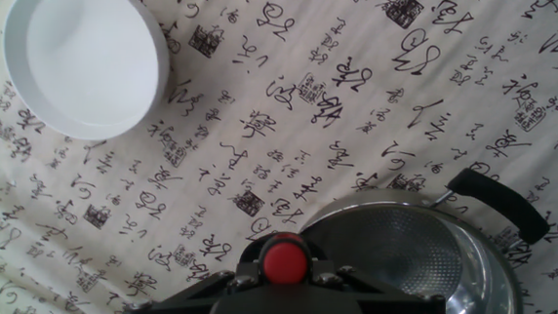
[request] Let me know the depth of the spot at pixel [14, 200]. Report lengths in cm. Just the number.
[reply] 66.4
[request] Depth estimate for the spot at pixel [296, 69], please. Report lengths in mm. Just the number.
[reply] 524
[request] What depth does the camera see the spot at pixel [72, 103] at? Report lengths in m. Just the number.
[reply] 0.545
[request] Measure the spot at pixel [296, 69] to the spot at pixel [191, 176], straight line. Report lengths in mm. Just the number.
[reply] 206
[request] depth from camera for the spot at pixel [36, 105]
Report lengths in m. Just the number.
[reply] 0.531
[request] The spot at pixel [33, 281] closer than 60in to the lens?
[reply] Yes
